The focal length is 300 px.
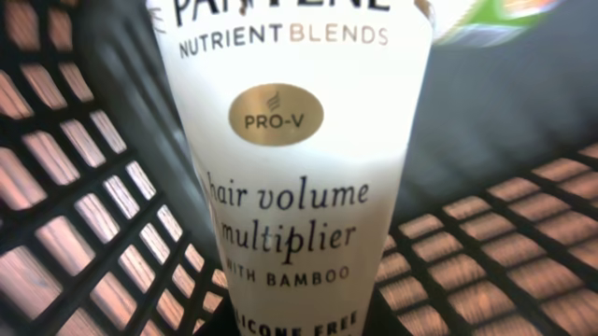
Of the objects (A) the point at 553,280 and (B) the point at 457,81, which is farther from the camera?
(B) the point at 457,81

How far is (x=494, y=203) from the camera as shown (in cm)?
21.6

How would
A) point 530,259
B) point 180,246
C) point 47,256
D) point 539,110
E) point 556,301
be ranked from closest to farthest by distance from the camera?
point 47,256 < point 556,301 < point 530,259 < point 180,246 < point 539,110

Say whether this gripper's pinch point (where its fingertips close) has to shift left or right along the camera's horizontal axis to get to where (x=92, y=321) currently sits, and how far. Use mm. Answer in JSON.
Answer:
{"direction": "left", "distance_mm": 91}

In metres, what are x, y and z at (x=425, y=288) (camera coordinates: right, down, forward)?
(0.076, 0.073, 0.185)

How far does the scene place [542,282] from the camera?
0.161 meters

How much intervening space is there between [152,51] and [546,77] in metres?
0.281

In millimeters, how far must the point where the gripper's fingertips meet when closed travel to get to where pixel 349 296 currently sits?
37

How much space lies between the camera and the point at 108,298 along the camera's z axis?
0.145 meters

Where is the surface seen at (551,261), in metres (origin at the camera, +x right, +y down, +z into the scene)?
(0.140, 0.052, 0.168)

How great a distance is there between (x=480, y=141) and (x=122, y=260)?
258 mm

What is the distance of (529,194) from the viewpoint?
0.692 ft

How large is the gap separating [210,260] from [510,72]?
0.876 feet

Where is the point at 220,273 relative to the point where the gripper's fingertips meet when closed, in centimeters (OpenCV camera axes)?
(-6.4, 4.9, 14.6)

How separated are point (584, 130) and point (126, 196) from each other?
33.4 centimetres

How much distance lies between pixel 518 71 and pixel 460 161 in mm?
76

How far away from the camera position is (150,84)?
8.03 inches

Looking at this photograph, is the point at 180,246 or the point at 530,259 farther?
the point at 180,246

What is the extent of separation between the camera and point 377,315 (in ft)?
0.214

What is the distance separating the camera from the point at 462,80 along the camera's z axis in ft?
0.722

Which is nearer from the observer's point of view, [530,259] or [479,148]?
[530,259]

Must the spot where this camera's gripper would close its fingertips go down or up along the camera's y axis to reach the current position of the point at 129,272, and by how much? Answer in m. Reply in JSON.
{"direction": "down", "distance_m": 0.022}

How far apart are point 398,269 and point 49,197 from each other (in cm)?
20.1

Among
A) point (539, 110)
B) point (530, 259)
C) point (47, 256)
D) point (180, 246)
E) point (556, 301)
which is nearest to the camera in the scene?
point (47, 256)

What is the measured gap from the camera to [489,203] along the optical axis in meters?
0.219

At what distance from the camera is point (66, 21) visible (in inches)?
6.48

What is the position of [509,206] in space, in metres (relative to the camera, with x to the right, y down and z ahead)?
(0.145, 0.026, 0.209)
